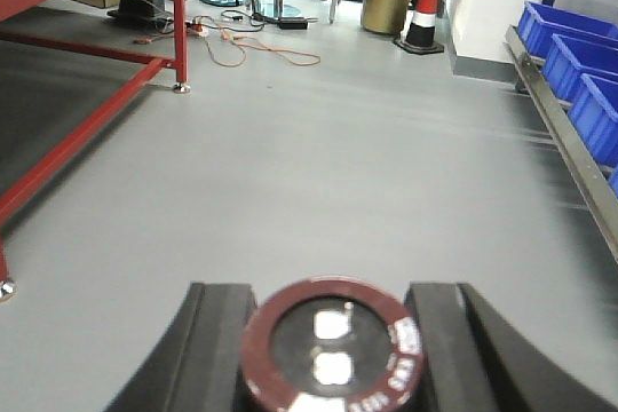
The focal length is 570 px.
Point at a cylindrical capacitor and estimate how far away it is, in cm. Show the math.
Pixel: (333, 355)
Edge pixels: (242, 370), (421, 370)
Size in the image = 421 - 242 = 179 px
Actual size ≈ 3.0 cm
Distance = focal length · actual size / size in the image = 570 · 3.0 / 179 = 9.6 cm
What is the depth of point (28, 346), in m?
1.361
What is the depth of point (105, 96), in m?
2.375
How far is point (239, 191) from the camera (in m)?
1.938
